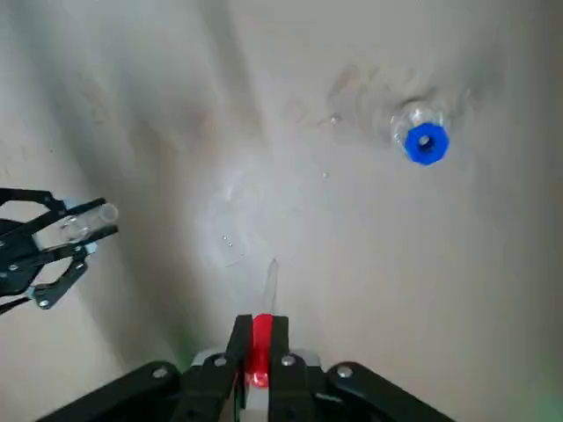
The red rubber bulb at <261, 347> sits 0.017 m from the gripper's fingertips.
